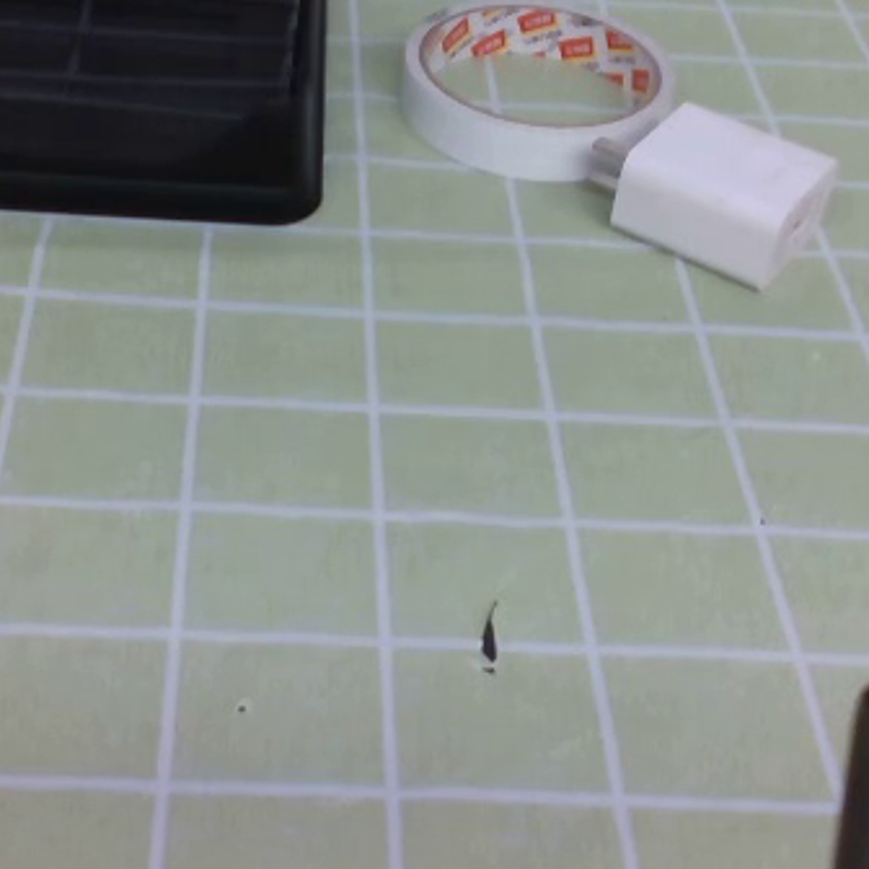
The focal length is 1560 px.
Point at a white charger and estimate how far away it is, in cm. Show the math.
Location: (725, 192)
Edges: (594, 144), (815, 232)
Size in the image = sqrt((815 - 594)**2 + (232 - 144)**2) = 238 px
Physical size ~ 7.4 cm
Depth = focal length * physical size / size in the image = 1560 * 7.4 / 238 = 48.5 cm
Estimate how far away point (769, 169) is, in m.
0.482
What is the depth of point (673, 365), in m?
0.450
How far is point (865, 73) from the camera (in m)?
0.587
